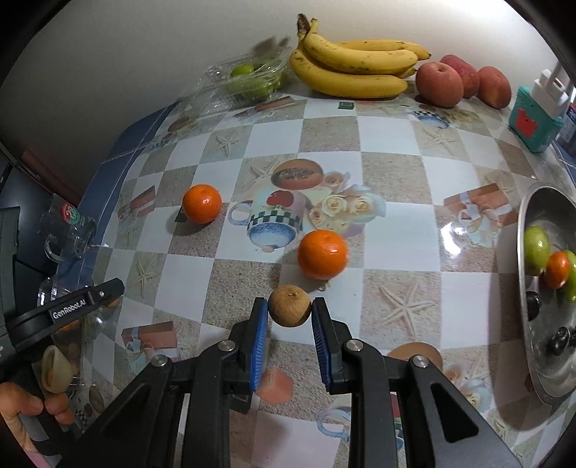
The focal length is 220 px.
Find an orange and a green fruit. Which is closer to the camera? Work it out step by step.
Orange: pixel (323, 252), depth ~ 14.5 cm
Green fruit: pixel (244, 68), depth ~ 30.3 cm
Compare the depths: 14.5 < 30.3
Closer to the camera: orange
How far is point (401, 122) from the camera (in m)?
0.207
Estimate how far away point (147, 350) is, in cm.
18.1
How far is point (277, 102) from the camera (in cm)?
27.7
